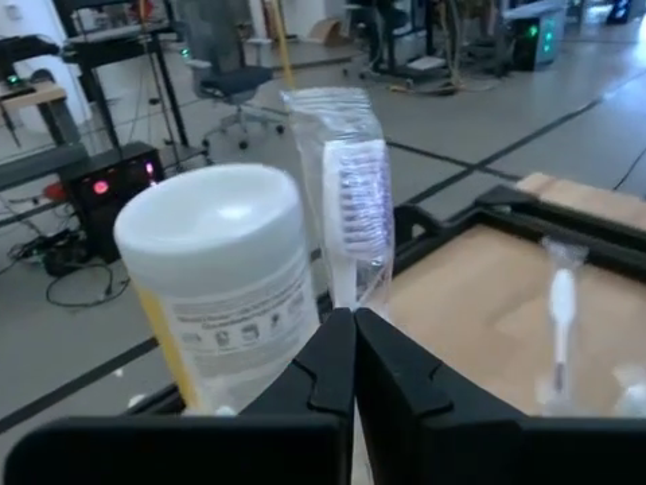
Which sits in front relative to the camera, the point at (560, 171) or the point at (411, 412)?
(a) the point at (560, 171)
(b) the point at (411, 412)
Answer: b
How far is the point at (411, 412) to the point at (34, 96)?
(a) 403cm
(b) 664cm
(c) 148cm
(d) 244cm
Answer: d
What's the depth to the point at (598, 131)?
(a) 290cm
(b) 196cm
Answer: a
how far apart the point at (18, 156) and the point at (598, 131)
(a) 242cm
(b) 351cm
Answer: b
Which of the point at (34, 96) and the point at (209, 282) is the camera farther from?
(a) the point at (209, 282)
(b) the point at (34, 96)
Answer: b
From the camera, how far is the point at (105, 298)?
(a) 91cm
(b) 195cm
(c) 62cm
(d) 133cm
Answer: b
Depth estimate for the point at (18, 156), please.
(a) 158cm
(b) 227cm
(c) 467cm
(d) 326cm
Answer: b
